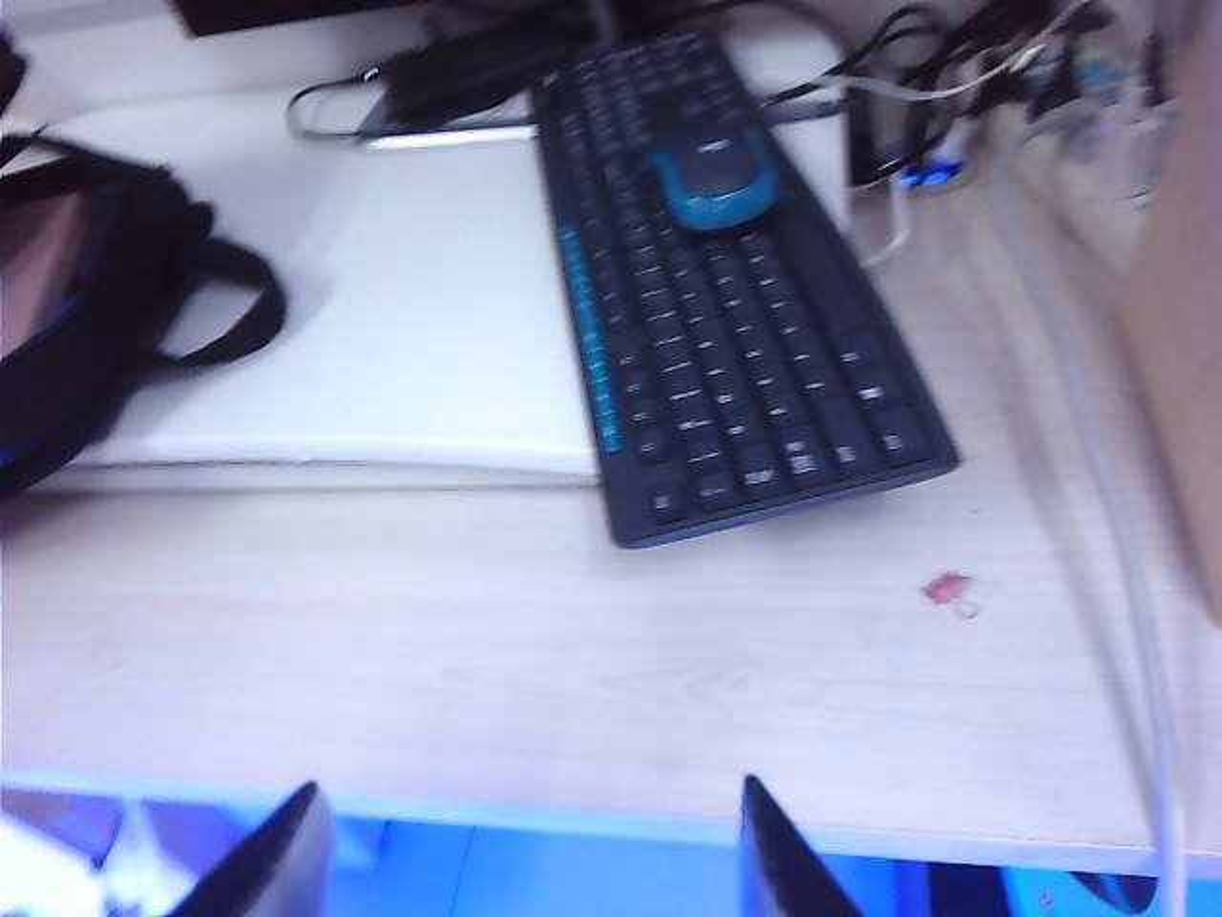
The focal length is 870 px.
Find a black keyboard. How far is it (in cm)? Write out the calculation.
Pixel: (736, 316)
Endpoints: (569, 312), (847, 244)
Apparent span = √((847 − 569)² + (312 − 244)²) = 286 px
Actual span ≈ 14.5 cm
Depth = focal length × actual span / apparent span = 870 × 14.5 / 286 = 44.1 cm
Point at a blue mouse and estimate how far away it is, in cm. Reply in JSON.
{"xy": [707, 176], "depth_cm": 44.6}
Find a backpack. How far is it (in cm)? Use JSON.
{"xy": [115, 325], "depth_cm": 48.0}
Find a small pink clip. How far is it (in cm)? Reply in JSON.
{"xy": [949, 595], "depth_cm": 38.3}
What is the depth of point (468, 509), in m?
0.472
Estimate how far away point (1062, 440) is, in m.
0.430
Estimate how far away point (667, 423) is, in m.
0.380
